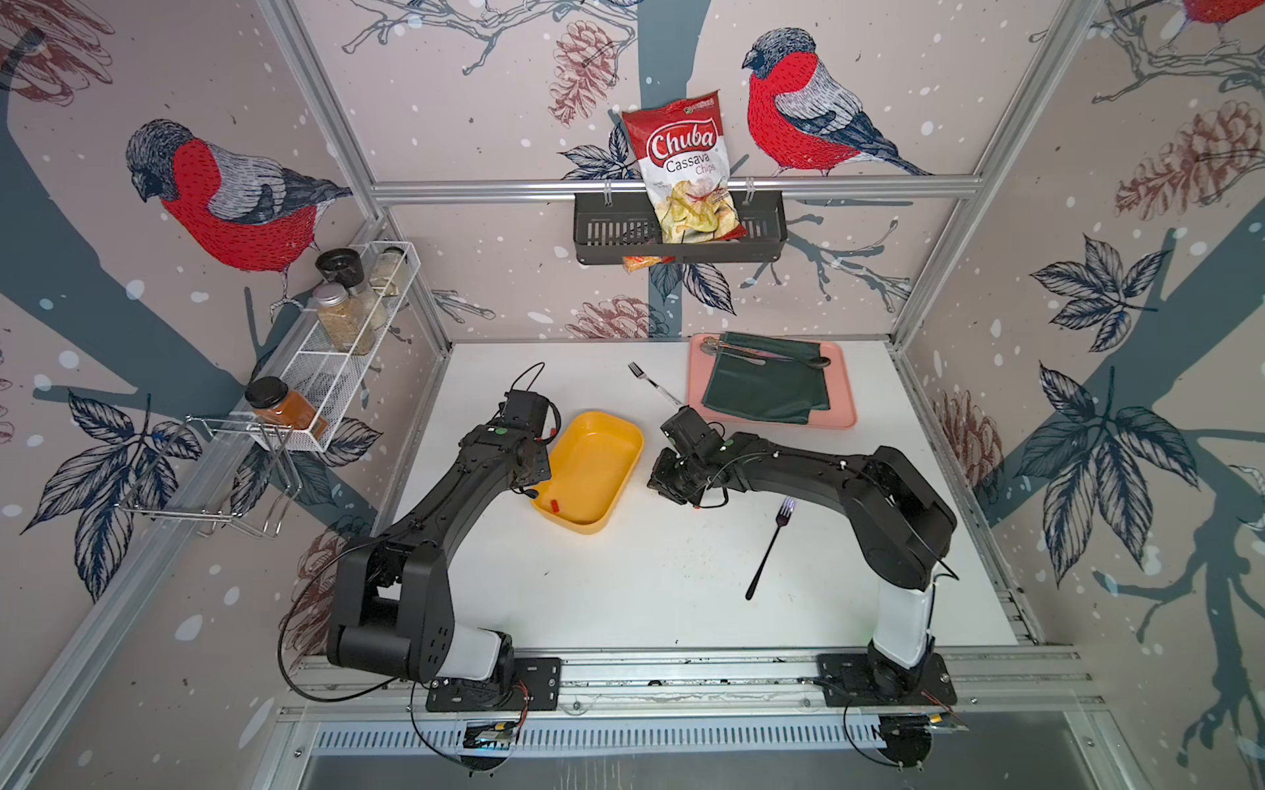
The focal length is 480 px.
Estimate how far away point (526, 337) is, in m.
1.276
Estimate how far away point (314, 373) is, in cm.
75.8
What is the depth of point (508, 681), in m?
0.683
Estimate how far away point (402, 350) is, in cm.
112.3
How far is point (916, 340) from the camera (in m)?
1.239
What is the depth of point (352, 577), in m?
0.433
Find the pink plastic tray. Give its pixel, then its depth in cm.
(841, 382), 113.3 cm
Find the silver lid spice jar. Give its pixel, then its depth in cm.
(340, 324), 73.0 cm
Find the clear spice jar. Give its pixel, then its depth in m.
(385, 274), 0.857 m
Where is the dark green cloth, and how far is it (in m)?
(785, 392), 1.124 m
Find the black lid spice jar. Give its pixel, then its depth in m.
(342, 266), 0.746 m
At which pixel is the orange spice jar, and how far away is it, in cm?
(271, 400), 59.7 cm
